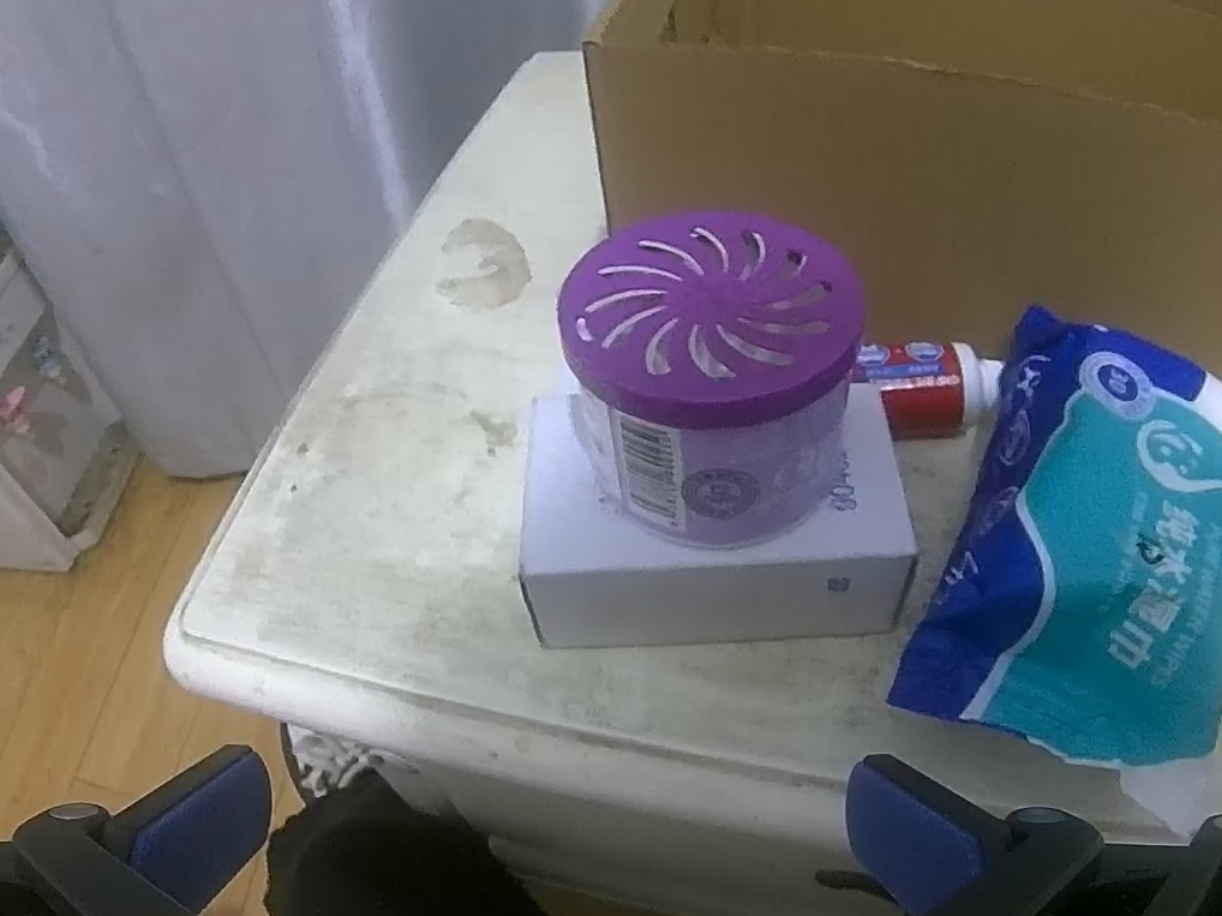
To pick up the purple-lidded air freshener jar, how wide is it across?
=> Somewhere near 5.5 centimetres.
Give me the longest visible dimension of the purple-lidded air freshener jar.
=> I'd put the purple-lidded air freshener jar at 7.9 centimetres.
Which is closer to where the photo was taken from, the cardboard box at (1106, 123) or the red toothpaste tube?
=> the cardboard box
